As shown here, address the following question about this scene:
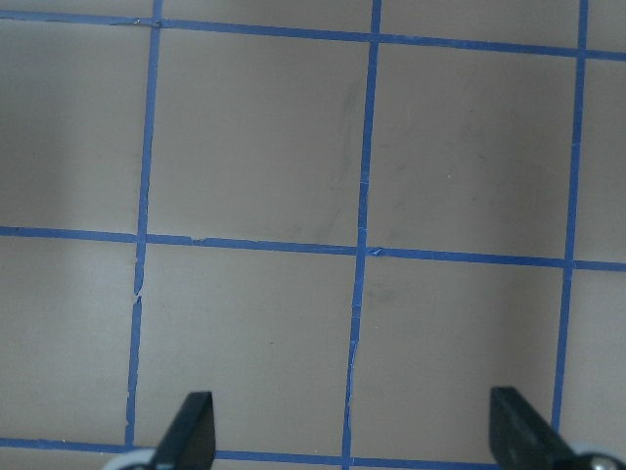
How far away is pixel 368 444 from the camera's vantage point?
1.666 feet

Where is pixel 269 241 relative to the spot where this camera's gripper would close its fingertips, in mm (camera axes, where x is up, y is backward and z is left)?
(53, -344, 62)

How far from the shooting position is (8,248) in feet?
1.63

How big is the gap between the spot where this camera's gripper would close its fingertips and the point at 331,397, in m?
0.37

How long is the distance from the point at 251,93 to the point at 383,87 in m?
0.15

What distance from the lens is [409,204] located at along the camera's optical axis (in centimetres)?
50.8

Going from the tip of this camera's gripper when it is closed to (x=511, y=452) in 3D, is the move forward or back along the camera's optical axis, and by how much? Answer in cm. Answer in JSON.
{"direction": "back", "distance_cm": 3.1}

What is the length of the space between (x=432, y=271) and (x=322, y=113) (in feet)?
0.71

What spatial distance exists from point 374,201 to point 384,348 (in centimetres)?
16.5

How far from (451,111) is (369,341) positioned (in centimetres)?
27.4

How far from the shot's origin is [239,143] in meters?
0.50

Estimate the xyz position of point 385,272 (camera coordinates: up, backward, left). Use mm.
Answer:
(-40, -508, -80)

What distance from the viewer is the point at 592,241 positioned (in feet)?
1.68

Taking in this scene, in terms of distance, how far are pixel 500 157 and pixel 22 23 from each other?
1.813ft

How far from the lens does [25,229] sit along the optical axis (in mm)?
497

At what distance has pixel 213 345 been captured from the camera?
503 mm

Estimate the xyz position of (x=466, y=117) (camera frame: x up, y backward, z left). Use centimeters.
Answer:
(13.3, -51.0, -17.0)

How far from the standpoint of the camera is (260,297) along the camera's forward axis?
1.656 feet

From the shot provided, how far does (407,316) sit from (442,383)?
0.09m

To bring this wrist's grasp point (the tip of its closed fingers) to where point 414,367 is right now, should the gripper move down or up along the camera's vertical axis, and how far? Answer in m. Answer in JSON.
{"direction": "down", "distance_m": 0.089}

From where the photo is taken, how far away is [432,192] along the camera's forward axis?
0.51 meters

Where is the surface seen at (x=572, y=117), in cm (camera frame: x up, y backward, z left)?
(13.4, -51.2, -29.3)
